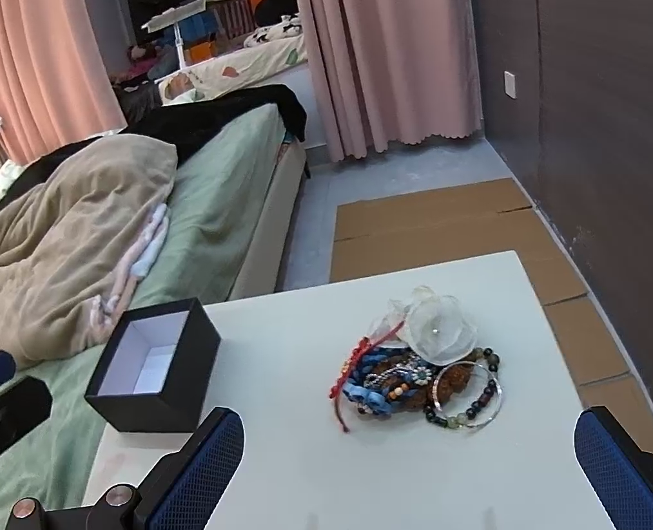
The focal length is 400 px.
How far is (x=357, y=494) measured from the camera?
24.0 centimetres

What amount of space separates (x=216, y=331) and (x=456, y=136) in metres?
1.548

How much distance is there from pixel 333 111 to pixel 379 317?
1.428 m

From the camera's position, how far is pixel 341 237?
1.338m

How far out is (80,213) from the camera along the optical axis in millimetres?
674

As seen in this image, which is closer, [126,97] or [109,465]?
[109,465]

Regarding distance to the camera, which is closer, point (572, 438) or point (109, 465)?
point (572, 438)

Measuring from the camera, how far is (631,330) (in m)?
0.645

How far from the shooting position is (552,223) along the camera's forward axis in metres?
1.059

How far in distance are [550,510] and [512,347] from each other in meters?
0.140

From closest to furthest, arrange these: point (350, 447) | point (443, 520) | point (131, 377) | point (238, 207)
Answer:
point (443, 520)
point (350, 447)
point (131, 377)
point (238, 207)

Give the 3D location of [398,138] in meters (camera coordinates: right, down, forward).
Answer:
(0.306, -0.580, 1.721)

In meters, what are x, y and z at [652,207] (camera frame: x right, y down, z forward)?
(0.568, -0.119, 0.528)

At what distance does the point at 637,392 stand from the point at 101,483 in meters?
0.899

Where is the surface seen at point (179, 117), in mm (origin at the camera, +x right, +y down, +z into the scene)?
(-512, -495, 1216)

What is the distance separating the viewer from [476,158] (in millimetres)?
1577

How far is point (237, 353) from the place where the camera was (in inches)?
15.19

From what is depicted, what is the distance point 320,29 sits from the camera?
141.0 cm

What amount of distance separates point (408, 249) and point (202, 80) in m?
1.282

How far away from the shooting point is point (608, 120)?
24.38 inches

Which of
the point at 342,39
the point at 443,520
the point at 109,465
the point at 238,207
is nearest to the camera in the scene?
the point at 443,520

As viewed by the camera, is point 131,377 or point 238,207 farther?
point 238,207

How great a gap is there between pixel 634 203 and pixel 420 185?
0.953 metres
